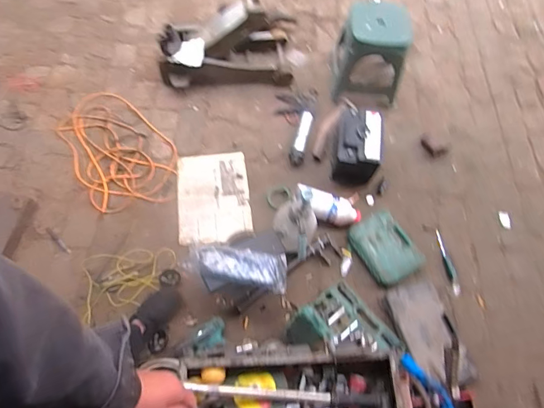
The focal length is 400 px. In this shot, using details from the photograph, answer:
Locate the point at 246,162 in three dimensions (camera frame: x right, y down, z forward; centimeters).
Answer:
(-10.4, -17.0, 162.5)

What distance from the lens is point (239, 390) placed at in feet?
2.002

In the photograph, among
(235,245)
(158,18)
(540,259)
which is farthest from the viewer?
(158,18)

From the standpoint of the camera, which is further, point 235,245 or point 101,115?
point 101,115

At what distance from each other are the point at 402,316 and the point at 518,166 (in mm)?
814

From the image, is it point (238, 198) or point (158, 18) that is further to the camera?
point (158, 18)

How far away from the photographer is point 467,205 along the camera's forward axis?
1528mm

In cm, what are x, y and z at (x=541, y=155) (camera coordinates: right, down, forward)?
(109.4, -19.7, 162.9)

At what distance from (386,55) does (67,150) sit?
1.311 m

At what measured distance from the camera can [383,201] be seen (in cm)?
156.0

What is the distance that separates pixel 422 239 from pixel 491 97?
0.760 meters

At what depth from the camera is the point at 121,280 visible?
1344 mm

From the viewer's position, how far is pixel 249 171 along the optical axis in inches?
63.56

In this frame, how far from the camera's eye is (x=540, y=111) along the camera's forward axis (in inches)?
67.76

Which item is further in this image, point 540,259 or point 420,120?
point 420,120

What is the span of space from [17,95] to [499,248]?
6.483 ft

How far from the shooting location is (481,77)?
5.919 ft

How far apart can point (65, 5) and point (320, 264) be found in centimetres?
164.4

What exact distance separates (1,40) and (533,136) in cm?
233.2

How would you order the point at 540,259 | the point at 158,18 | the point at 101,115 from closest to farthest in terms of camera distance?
the point at 540,259 → the point at 101,115 → the point at 158,18

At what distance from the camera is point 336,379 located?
659 millimetres

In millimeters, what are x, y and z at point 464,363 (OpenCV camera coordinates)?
(584, 484, 1218)

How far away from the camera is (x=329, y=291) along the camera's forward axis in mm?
1353
